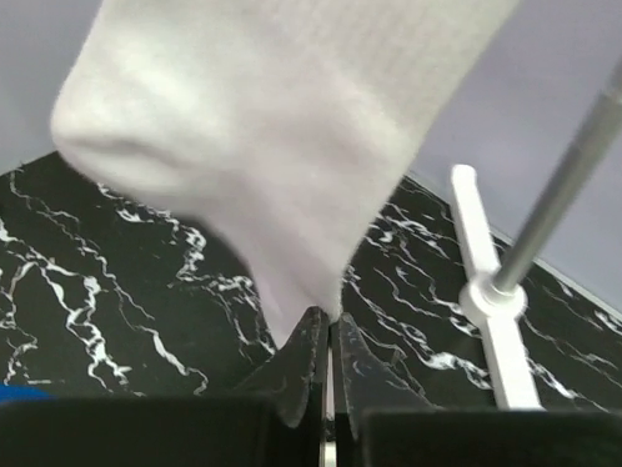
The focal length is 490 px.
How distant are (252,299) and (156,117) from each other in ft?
1.151

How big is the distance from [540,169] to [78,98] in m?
0.510

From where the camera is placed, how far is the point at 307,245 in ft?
0.432

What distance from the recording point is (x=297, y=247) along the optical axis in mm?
133

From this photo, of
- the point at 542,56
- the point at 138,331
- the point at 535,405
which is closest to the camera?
the point at 535,405

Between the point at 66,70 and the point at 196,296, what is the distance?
27.9 cm

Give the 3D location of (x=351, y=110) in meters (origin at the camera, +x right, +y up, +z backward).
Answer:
(0.010, 0.030, -0.119)

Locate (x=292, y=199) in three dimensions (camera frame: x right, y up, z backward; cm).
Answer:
(-0.5, 0.9, -13.1)

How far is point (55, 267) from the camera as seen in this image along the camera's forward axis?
1.539 feet

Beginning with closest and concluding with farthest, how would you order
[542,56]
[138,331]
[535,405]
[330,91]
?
[330,91], [535,405], [138,331], [542,56]

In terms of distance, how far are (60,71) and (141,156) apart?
471 millimetres

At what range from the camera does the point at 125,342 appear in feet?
1.398

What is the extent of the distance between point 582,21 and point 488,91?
0.115 meters

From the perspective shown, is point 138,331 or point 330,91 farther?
point 138,331

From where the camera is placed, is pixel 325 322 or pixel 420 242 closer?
pixel 325 322

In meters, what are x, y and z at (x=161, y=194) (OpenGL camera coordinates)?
(-0.040, 0.010, -0.134)

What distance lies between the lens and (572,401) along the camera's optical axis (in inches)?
16.67

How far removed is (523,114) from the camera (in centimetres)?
51.3

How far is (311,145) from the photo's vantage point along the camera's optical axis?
0.126 m

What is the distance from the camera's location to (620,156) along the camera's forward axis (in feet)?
1.526

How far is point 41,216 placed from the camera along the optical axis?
0.507 metres

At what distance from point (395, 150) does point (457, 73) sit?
0.022 meters

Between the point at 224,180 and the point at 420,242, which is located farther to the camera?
the point at 420,242
